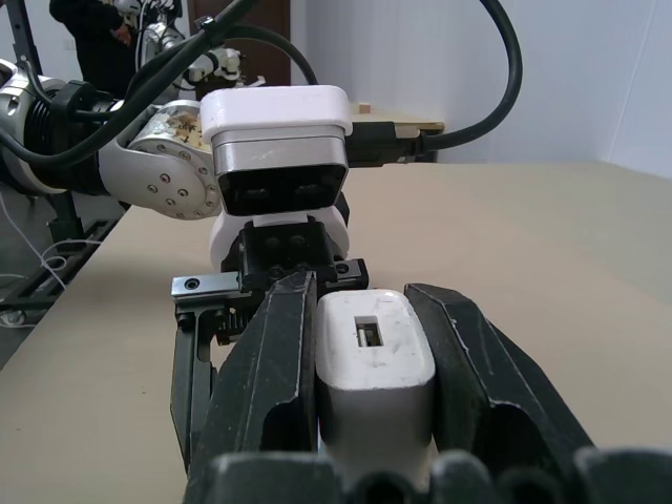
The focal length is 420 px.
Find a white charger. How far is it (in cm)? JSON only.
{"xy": [374, 361], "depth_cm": 7.6}
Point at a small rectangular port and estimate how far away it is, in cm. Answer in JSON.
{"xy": [368, 324], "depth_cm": 8.6}
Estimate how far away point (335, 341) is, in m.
0.081
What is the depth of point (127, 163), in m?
0.224
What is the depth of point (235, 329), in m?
0.162
